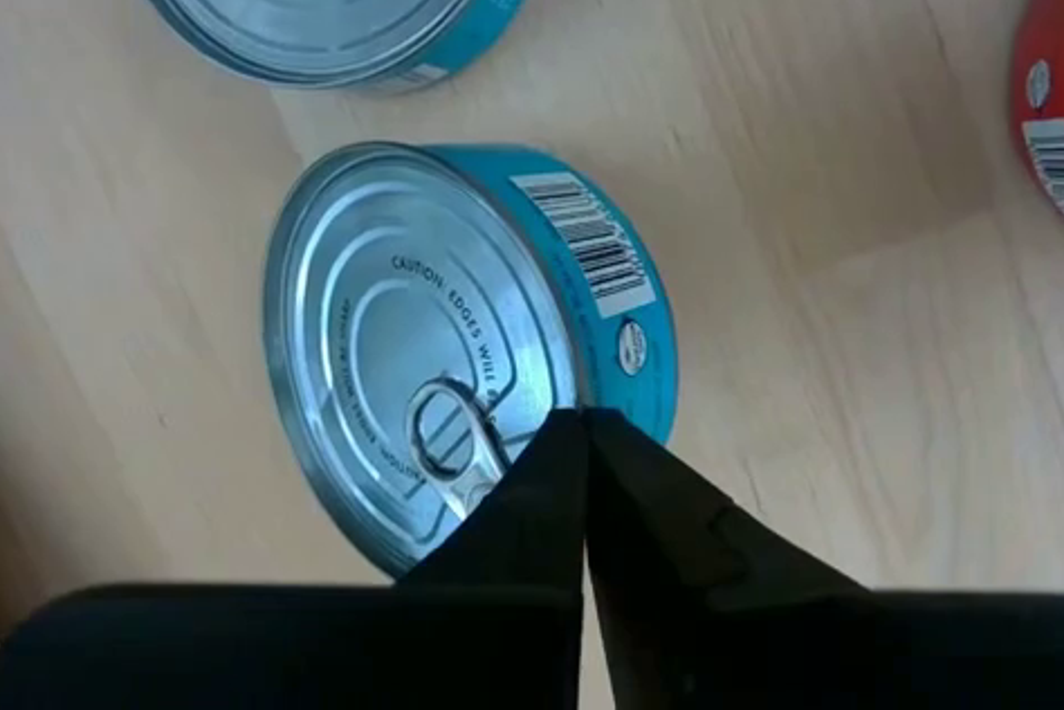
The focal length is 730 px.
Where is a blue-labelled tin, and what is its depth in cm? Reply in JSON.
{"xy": [450, 353], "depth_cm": 12.1}
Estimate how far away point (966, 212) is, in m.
0.15
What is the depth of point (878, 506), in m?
0.17
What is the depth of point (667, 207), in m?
0.16
